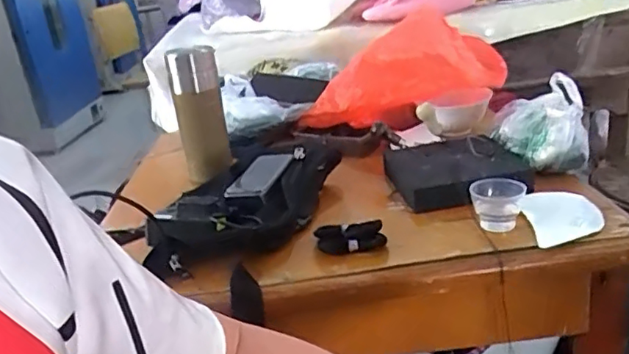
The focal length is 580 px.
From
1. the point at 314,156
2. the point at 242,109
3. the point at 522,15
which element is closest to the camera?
the point at 314,156

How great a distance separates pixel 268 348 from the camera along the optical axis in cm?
39.0

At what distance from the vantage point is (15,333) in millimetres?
209

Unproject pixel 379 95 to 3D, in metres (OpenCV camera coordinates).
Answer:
(0.104, -0.130, 0.921)

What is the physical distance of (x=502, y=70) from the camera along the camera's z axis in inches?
31.37

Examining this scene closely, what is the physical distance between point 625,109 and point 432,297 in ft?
2.852

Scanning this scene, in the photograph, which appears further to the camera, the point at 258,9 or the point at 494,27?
the point at 258,9

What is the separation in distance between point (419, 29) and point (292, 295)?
0.467 m

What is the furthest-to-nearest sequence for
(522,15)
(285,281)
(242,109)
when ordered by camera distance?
(522,15) → (242,109) → (285,281)

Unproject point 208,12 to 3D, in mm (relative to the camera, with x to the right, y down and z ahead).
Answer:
(-257, -397, 1391)

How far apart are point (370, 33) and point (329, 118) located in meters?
0.226

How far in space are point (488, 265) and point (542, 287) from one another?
59mm

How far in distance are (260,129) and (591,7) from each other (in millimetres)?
640

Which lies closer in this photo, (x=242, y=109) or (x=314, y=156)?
(x=314, y=156)

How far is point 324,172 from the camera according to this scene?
73.4 cm

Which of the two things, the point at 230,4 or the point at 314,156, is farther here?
the point at 230,4

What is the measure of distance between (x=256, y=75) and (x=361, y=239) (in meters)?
0.576

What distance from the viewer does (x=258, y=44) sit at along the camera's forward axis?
1173 millimetres

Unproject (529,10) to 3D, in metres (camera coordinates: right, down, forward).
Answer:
(0.416, -0.322, 1.115)

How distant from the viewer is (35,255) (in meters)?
0.222

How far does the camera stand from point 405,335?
0.597m

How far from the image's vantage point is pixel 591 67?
3.832ft

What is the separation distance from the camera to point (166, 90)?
3.621ft
